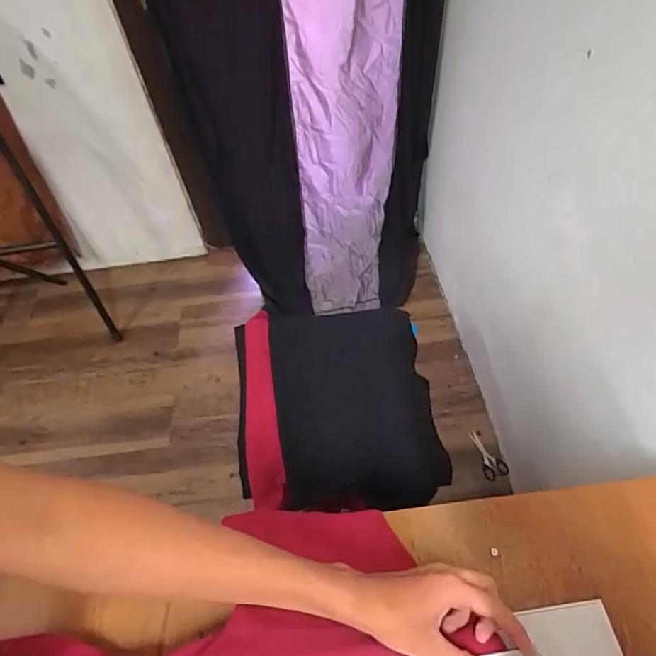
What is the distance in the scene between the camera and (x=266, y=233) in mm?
1718

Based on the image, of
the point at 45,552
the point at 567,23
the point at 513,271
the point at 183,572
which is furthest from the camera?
the point at 513,271

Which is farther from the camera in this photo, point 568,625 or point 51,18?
point 51,18

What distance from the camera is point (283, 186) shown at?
1.54 metres

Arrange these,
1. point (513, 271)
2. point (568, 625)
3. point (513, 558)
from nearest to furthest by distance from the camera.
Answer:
point (568, 625)
point (513, 558)
point (513, 271)

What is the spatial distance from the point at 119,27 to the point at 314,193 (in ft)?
2.46

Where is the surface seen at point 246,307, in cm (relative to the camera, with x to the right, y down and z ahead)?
(-31.1, -8.0, 175.3)

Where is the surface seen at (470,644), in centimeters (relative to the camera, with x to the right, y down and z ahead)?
(12.4, 27.5, 39.8)

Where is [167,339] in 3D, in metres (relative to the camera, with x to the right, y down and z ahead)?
(-0.584, 0.043, 1.665)

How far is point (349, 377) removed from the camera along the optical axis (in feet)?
3.23

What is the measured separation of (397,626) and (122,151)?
5.242 ft

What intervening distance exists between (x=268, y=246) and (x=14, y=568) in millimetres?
1510

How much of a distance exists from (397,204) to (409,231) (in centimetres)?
12.0

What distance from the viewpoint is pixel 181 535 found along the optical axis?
35.8 cm

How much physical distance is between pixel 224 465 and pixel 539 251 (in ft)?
4.30

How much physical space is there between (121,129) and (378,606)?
1.55 meters

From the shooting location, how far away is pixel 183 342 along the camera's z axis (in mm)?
1660

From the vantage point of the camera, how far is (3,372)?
165.8cm

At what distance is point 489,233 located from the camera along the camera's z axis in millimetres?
1739

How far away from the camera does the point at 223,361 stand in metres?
1.61

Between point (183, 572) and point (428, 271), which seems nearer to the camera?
point (183, 572)

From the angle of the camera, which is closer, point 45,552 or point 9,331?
point 45,552

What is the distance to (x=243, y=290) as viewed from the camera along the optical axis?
177.3 cm
